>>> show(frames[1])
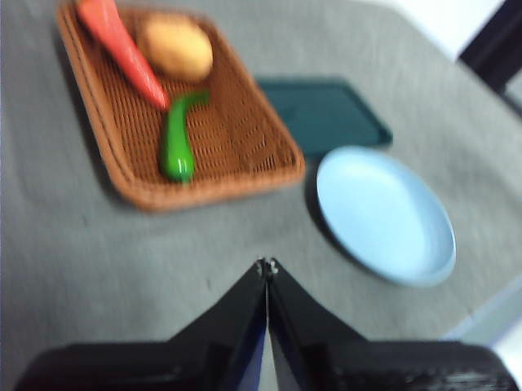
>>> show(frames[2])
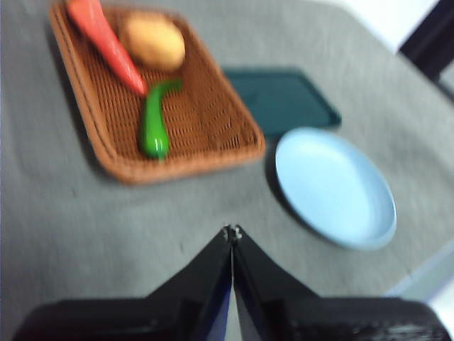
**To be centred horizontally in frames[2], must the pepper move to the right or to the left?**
right

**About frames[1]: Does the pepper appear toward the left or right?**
left

